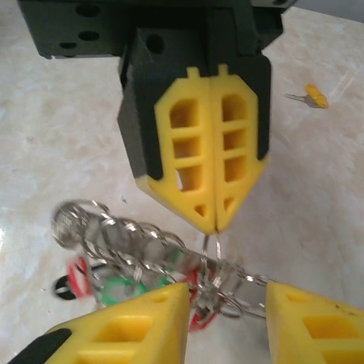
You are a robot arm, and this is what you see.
Question: What's the planar correction from the current tool axis to the yellow-tagged key at (x=315, y=95)? [centimeters] Use signs: + is right and up.
Answer: 13.1, 0.2

Question: How far ahead, along the approach direction, is the yellow-tagged key at (x=315, y=95) from the gripper fingers? [centimeters]
Answer: 38.1

